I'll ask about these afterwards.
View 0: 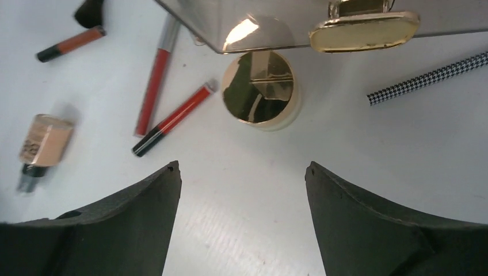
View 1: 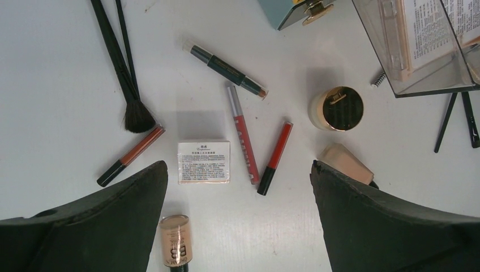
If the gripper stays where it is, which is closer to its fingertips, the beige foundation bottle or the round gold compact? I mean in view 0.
the round gold compact

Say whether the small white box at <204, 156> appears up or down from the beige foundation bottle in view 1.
up

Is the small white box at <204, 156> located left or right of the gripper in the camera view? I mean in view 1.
left

